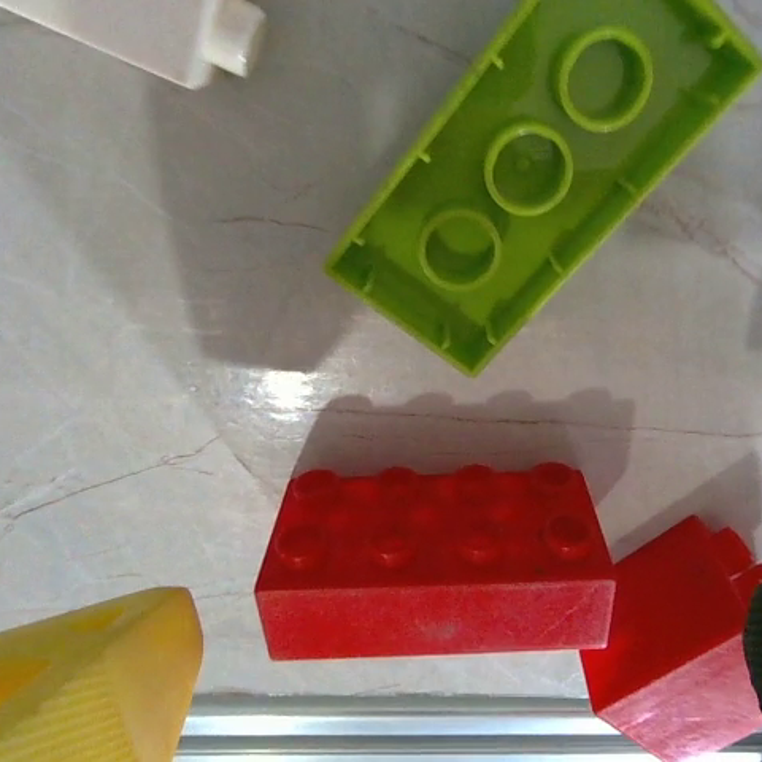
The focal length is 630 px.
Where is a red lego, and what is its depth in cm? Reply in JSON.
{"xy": [477, 559], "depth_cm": 10.8}
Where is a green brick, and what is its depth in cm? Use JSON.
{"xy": [589, 96], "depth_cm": 9.2}
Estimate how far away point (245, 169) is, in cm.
10.3
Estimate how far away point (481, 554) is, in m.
0.108
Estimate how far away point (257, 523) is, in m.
0.140
